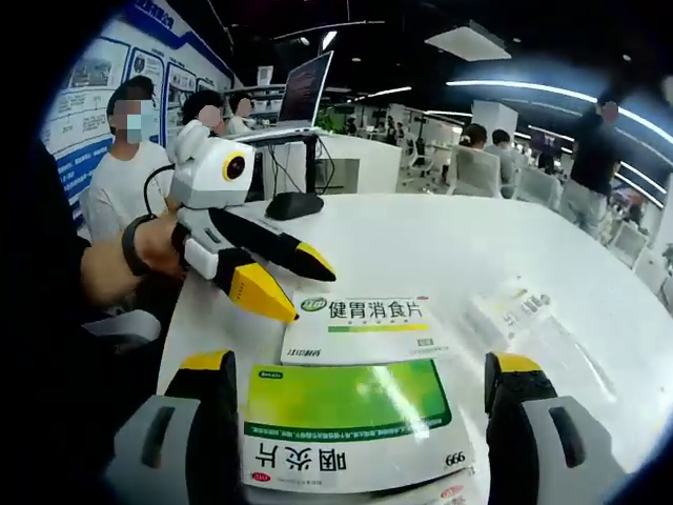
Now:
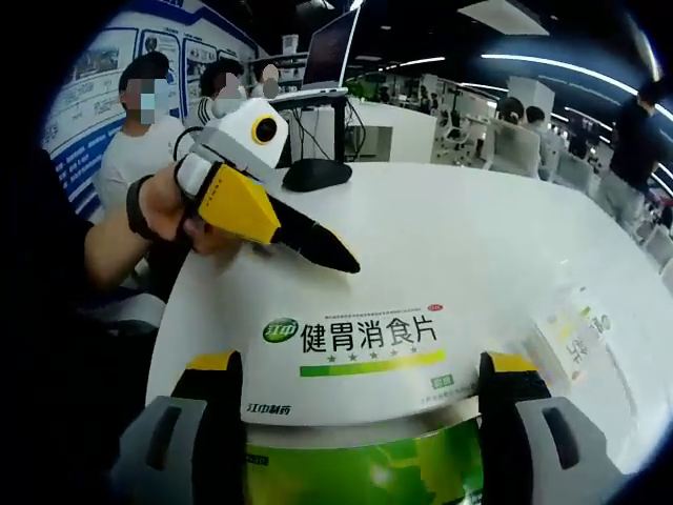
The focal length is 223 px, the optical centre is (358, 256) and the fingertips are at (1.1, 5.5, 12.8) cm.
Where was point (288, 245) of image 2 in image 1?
[274, 263]
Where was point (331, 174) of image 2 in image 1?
[306, 204]
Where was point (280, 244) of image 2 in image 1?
[267, 263]
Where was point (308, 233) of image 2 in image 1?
[294, 251]
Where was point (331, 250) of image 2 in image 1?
[313, 265]
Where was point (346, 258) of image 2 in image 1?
[324, 271]
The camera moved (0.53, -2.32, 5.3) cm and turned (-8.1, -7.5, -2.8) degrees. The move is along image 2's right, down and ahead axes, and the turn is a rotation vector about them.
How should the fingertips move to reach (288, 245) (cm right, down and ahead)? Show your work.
Same point in image 1: (274, 263)
Lens distortion: too large to triangulate
Estimated depth ≈ 17.1 cm
Right of the camera ≈ -5.6 cm
Down from the camera ≈ -0.9 cm
From the fingertips = (right, down, depth) - fingertips = (-5.6, -0.9, 17.1) - (1.1, 5.5, 12.8) = (-6.7, -6.4, 4.3) cm
Between the fingers? no
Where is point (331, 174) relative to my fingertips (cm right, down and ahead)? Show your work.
Same point in image 1: (306, 204)
Lens distortion: small
Without the rotation = (306, 204) rotated by (8.1, 7.5, 2.8) degrees = (338, 169)
Parallax in x = 338 - 331 = 7 px, too small to triangulate
Estimated depth ≈ 29.8 cm
Right of the camera ≈ -3.8 cm
Down from the camera ≈ -11.7 cm
From the fingertips = (right, down, depth) - fingertips = (-3.8, -11.7, 29.8) - (1.1, 5.5, 12.8) = (-4.9, -17.2, 17.0) cm
Between the fingers? no
